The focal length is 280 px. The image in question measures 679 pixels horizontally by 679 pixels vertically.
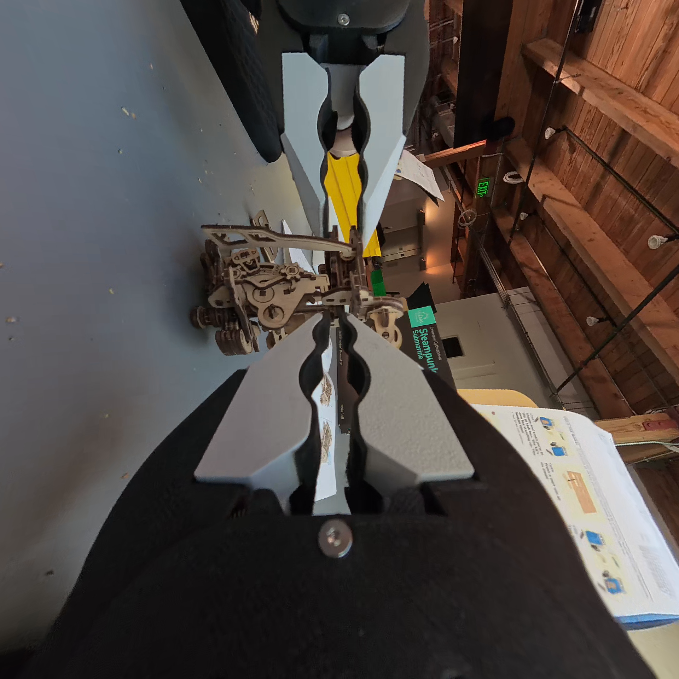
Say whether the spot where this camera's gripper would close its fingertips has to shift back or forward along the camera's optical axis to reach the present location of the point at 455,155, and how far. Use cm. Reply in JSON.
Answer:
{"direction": "forward", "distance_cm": 473.9}

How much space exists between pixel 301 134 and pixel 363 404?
0.15 metres

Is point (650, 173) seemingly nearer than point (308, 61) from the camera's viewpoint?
No

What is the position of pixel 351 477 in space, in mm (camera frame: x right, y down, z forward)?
(16, 186, 384)

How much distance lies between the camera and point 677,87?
93.20 inches

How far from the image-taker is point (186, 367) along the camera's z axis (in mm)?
146

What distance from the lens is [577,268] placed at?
3941 mm

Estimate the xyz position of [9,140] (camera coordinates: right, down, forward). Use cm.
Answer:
(-10.4, -6.3, 9.0)

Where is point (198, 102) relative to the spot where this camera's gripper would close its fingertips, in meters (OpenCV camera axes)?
(-0.099, -0.157, 0.051)

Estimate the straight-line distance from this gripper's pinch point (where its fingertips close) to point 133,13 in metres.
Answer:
0.20

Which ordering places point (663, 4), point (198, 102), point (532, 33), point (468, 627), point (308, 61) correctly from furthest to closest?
point (532, 33) > point (663, 4) > point (198, 102) > point (308, 61) > point (468, 627)

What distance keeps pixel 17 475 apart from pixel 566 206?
16.772 ft

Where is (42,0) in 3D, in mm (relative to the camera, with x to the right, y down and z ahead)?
(-112, -129, 108)

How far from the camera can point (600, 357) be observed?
3.83 meters

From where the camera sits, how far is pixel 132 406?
11.3 centimetres

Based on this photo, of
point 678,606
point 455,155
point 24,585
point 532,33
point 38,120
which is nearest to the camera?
point 24,585

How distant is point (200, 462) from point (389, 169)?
0.548ft

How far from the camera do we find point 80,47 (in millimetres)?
120

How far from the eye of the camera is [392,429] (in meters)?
0.07

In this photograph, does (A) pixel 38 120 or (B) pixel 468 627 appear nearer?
(B) pixel 468 627

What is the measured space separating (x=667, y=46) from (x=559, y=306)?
2.85 m

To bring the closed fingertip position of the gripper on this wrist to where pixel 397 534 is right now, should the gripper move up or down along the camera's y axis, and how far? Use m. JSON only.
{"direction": "down", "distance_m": 0.048}

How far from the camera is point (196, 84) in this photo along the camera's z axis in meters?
0.21

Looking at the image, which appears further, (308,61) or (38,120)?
(308,61)

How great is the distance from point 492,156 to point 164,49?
6290 millimetres

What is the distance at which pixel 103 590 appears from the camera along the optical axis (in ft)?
0.15

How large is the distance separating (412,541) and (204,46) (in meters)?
0.34
